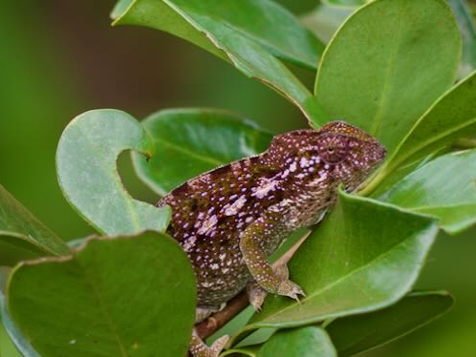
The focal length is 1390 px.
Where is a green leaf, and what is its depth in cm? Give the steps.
Pixel: (352, 264)
Opposite edges: (245, 331), (426, 217)
Apparent size = √((426 - 245)² + (331 - 217)²) = 214 px
True size ≈ 6.7 cm
Distance = focal length × true size / apparent size = 1390 × 6.7 / 214 = 43.5 cm
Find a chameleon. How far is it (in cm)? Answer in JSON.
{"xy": [260, 222], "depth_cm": 54.6}
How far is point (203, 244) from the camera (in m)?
0.54
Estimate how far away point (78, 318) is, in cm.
41.8
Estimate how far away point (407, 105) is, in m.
0.50
